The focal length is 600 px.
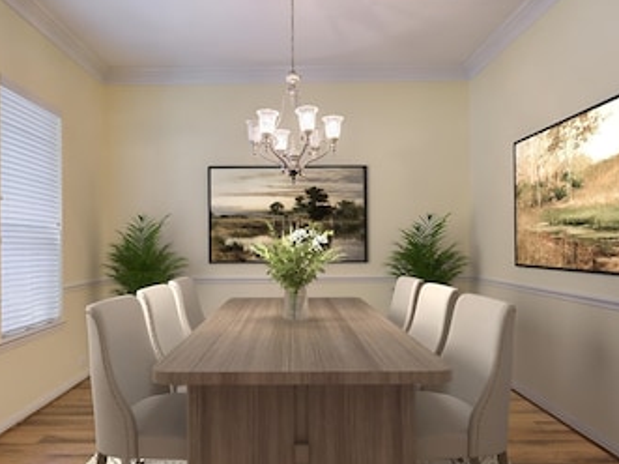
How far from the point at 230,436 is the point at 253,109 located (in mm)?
4247

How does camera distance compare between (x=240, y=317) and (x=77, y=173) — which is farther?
(x=77, y=173)

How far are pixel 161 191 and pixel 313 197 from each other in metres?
1.51

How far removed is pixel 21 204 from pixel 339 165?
9.86 ft

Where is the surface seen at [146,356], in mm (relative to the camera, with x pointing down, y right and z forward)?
(583, -764, 2773)

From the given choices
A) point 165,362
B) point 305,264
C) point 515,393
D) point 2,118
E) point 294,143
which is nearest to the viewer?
point 165,362

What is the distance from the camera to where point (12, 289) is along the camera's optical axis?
4.00 metres

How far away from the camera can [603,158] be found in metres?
3.54

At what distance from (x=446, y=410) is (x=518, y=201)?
273cm

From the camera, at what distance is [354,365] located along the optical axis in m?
2.05

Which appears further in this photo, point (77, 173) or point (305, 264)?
point (77, 173)

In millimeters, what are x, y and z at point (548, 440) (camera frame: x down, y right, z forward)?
(1256, 1433, 3684)

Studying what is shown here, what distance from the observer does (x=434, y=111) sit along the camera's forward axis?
6078 mm

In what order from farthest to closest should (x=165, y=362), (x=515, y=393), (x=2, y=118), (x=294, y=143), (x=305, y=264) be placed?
(x=294, y=143) > (x=515, y=393) > (x=2, y=118) > (x=305, y=264) > (x=165, y=362)

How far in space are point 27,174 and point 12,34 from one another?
0.97 metres

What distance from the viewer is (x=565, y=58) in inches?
160

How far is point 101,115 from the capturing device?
5.86 metres

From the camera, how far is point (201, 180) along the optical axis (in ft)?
19.5

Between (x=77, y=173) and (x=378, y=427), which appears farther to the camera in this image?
(x=77, y=173)

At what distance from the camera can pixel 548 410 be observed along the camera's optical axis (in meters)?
4.28

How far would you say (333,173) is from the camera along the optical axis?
5989mm

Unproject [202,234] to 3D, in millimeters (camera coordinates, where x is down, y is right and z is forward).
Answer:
(30, -1069, 5944)

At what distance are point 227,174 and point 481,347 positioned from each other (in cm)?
389
